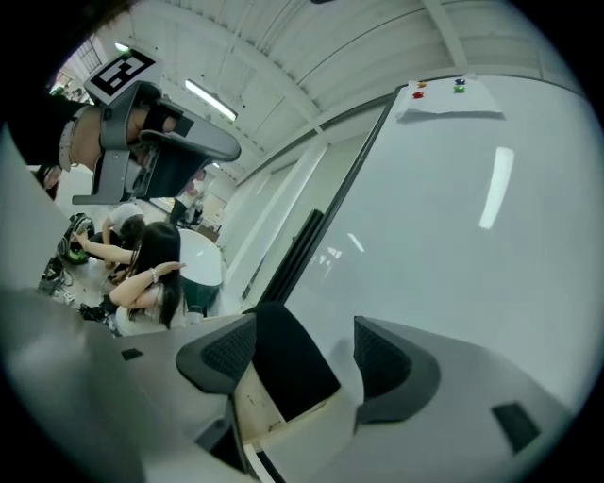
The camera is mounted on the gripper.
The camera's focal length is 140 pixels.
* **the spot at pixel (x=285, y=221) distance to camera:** 60.0 in.
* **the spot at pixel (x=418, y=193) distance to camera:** 4.7 in.
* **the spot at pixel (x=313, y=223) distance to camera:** 8.1 in.
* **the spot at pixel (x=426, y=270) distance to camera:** 3.6 in.
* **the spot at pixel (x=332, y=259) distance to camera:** 6.5 in.
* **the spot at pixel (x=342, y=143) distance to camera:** 55.7 in.
